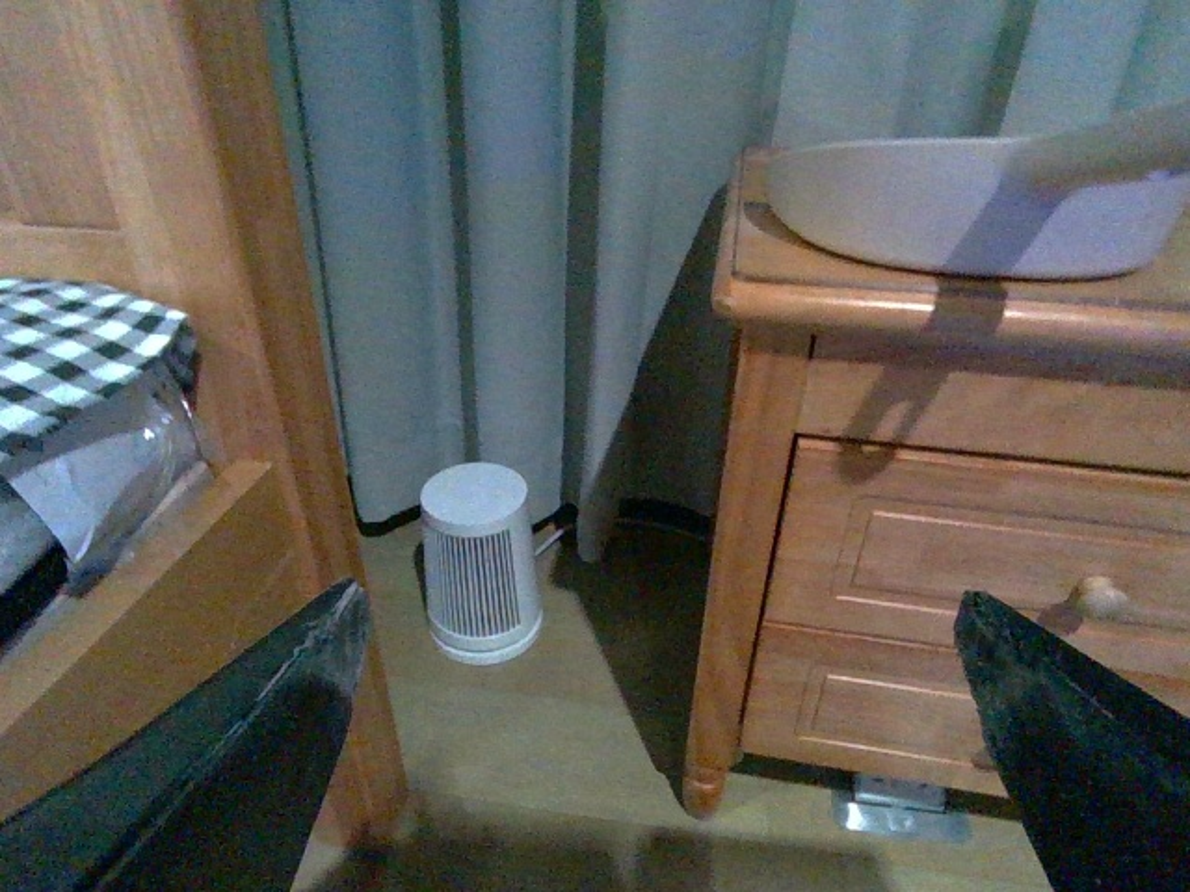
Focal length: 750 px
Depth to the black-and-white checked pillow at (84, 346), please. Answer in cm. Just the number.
32.2
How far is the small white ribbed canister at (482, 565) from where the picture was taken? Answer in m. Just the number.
0.774
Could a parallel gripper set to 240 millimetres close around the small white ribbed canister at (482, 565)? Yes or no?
Yes.
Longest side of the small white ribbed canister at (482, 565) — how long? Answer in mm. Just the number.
225
